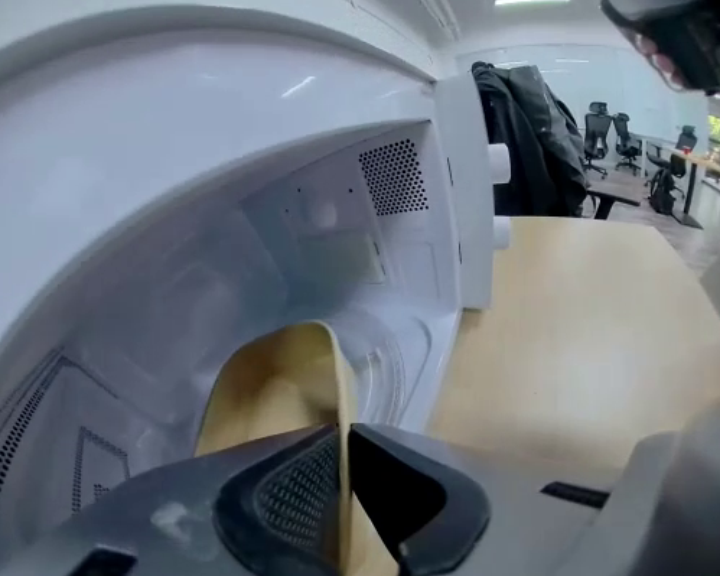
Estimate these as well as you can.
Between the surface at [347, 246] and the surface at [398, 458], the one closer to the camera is the surface at [398, 458].
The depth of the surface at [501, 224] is 20.6 centimetres.
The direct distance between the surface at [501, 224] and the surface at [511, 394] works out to 16.9 centimetres.
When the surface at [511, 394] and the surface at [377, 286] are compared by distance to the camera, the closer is the surface at [511, 394].
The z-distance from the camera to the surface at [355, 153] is 17.0 centimetres.
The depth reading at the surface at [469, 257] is 21.9 centimetres.
